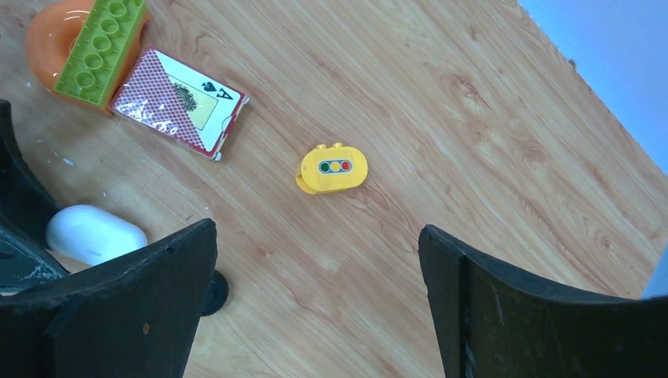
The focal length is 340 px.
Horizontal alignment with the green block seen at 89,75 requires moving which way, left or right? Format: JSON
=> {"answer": "left"}
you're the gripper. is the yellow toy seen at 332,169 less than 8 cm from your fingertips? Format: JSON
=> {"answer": false}
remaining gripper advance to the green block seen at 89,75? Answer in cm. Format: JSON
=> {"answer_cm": 15.0}
